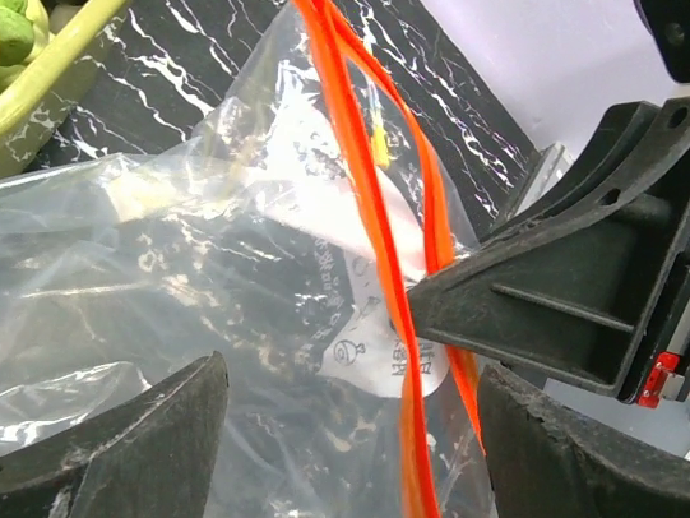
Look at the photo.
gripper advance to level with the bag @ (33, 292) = 125 mm
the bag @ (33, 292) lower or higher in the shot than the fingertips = higher
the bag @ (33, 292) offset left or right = 185 mm left
